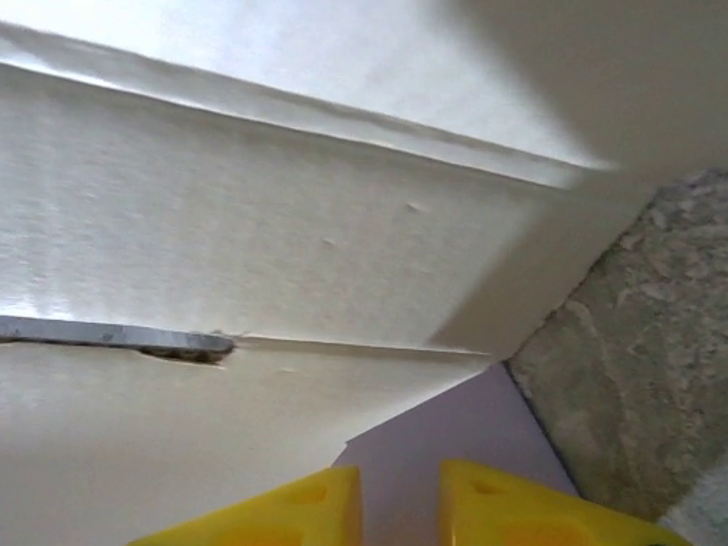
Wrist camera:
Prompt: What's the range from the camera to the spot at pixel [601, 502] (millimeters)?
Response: 89 mm

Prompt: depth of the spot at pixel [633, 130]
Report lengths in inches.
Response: 2.6 in

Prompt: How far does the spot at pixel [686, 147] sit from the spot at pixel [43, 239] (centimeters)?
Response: 8.1 cm

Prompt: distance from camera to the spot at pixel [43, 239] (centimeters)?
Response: 7.1 cm

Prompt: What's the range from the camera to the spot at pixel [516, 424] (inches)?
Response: 4.0 in

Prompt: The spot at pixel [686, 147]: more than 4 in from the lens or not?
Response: no

